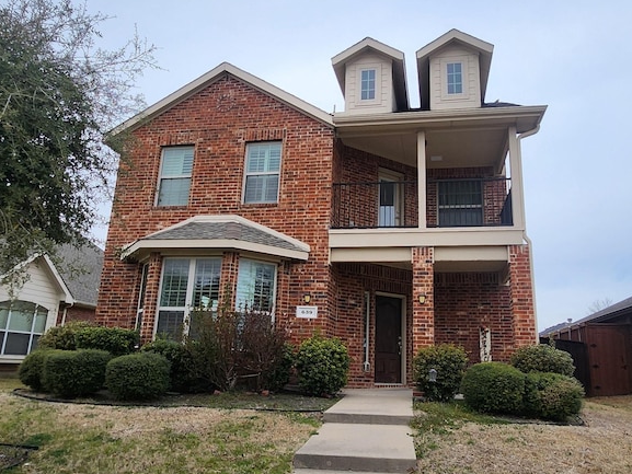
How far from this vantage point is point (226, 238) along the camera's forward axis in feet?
32.3

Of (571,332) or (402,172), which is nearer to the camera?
(402,172)

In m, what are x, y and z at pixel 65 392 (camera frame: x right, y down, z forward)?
(-4.29, 2.66, 8.45)

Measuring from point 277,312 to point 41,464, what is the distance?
5671 mm

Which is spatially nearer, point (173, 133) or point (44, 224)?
point (44, 224)

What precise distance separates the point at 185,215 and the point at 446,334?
7119 mm

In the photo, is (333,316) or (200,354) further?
(333,316)

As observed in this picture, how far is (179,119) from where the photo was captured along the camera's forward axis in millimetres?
12383

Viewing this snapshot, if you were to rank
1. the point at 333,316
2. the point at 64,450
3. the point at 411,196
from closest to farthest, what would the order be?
the point at 64,450 < the point at 333,316 < the point at 411,196

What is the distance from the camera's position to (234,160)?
11718 mm

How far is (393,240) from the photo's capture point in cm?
1056

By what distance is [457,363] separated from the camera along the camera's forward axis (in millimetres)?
8933

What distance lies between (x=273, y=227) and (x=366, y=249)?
7.20 ft

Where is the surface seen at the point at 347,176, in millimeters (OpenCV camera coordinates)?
(807, -1523, 12270)

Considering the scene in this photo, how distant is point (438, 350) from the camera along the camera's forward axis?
9.11 meters

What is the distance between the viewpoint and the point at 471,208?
13.1 metres

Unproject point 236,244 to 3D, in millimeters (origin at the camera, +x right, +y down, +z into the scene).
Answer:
(-1595, 152, 9781)

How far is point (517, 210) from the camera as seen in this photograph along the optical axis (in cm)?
1018

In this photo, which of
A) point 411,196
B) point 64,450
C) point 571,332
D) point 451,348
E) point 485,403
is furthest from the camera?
point 571,332

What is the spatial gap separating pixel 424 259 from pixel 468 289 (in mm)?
2759

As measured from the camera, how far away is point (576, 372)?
44.8 ft

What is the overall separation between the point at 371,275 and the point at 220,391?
4.63 metres

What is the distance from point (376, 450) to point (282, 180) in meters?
7.15
